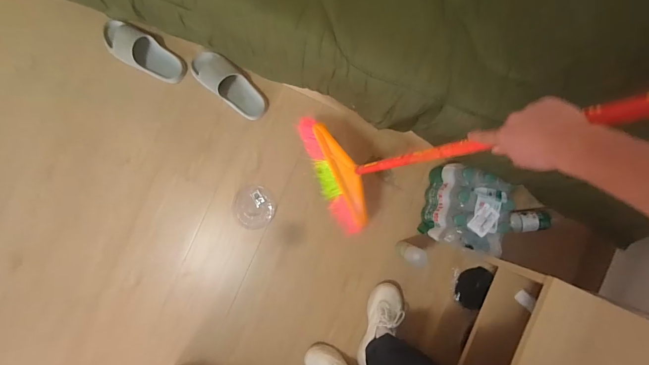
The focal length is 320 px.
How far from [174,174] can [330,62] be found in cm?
70.9

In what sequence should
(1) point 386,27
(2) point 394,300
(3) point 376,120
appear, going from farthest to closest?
(2) point 394,300 → (3) point 376,120 → (1) point 386,27

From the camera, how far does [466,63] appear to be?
71.6cm

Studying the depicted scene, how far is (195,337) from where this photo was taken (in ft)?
3.67

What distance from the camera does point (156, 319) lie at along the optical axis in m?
1.11

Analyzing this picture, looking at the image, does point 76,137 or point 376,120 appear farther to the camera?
point 76,137

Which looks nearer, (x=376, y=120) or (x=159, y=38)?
(x=376, y=120)

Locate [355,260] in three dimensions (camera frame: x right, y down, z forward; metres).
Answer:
(0.110, 0.270, 1.115)

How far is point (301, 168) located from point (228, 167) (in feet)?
0.86

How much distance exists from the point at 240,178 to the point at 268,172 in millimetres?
100

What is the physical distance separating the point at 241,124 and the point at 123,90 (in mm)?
451

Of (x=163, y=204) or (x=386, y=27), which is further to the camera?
(x=163, y=204)

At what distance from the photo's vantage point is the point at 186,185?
1.13 m

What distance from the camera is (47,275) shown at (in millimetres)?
1168

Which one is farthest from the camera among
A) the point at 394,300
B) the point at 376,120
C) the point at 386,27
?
the point at 394,300

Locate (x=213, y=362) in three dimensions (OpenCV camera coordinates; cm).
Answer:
(-38.3, 62.2, 110.9)

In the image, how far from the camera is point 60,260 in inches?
46.52

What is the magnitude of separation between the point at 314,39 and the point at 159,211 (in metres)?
0.81

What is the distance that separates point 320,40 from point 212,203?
67.0 centimetres

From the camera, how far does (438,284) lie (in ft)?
3.57

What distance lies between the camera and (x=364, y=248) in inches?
43.90

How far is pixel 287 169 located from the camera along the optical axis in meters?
1.12

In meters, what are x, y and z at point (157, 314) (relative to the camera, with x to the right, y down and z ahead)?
(-0.580, 0.459, 1.114)
